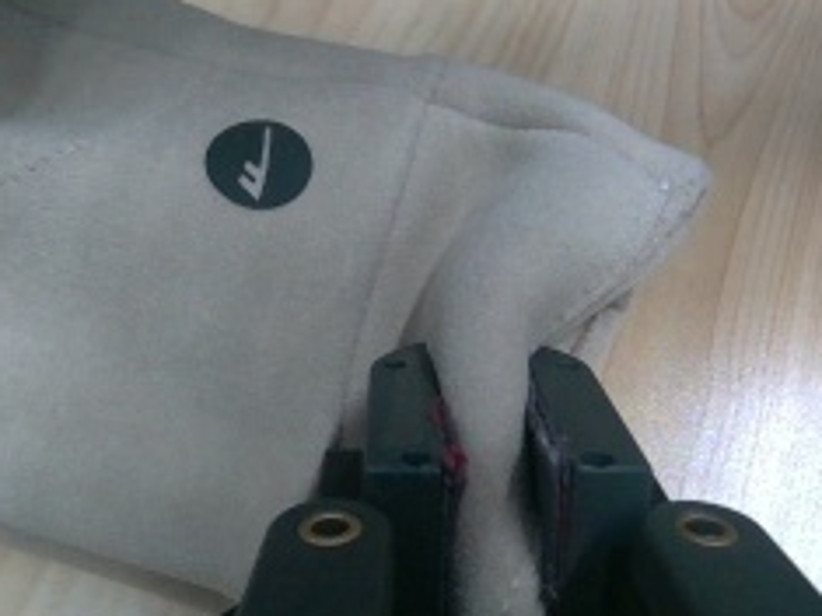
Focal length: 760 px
the round black logo z-depth (centimetres) ... 17.0
the round black logo width (real) (centimetres) ... 2.4
